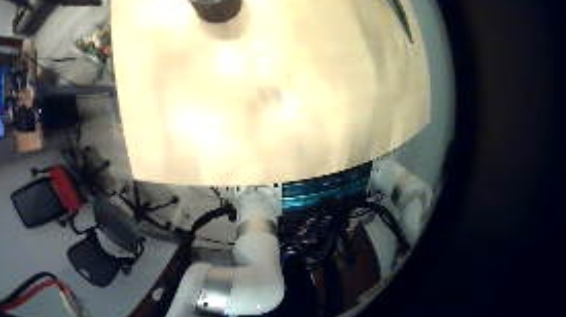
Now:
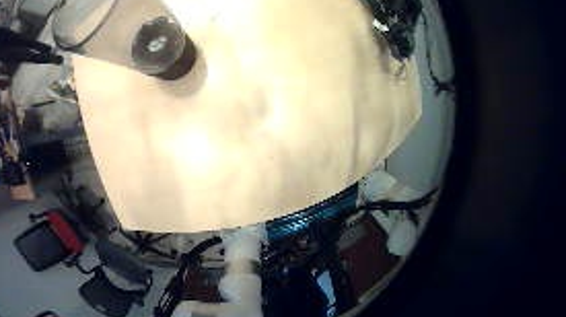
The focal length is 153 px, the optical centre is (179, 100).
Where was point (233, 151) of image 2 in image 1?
[266, 98]
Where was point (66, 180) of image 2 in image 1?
[74, 139]
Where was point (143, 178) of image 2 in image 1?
[168, 119]
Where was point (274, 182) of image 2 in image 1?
[300, 137]
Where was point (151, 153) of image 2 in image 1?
[182, 93]
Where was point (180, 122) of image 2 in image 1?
[217, 64]
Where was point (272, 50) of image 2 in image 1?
[309, 14]
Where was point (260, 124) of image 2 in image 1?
[294, 76]
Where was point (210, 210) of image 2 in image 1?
[232, 161]
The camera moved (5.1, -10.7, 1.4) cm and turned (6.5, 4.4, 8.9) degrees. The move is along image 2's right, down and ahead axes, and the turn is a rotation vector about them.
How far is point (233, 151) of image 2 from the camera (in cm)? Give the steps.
Same point in image 1: (266, 98)
Lens distortion: too large to triangulate
Depth ≈ 31.7 cm
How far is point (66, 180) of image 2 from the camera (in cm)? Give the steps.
Same point in image 1: (74, 139)
Lens distortion: too large to triangulate
Depth ≈ 156.3 cm
